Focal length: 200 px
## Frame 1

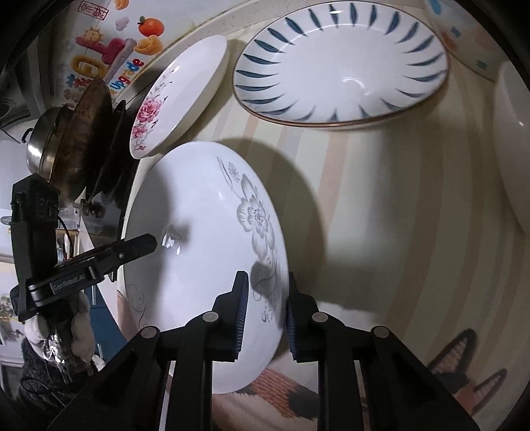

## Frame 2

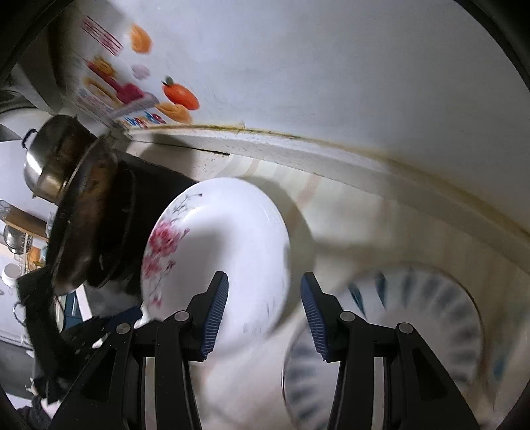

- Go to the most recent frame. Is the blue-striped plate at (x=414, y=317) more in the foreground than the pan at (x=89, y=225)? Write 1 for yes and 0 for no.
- 1
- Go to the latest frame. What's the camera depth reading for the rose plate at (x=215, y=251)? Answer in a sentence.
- The rose plate at (x=215, y=251) sits about 25.1 cm away.
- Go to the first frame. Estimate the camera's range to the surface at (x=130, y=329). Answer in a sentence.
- I'd estimate 23.0 cm.
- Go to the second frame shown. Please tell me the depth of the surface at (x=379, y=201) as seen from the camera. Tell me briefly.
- Maybe 18.7 cm.
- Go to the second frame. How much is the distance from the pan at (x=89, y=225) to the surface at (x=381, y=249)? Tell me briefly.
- Looks like 34.4 cm.
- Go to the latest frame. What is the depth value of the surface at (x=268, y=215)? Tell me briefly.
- 21.2 cm.
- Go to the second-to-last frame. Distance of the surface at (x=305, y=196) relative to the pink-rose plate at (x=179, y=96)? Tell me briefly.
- About 27.7 cm, straight-line.
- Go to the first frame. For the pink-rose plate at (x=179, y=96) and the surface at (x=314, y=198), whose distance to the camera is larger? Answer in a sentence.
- The pink-rose plate at (x=179, y=96) is more distant.
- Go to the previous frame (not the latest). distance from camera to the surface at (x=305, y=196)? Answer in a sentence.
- I'd say 12.5 cm.
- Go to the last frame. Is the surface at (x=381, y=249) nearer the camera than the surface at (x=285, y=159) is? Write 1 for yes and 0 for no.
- 1
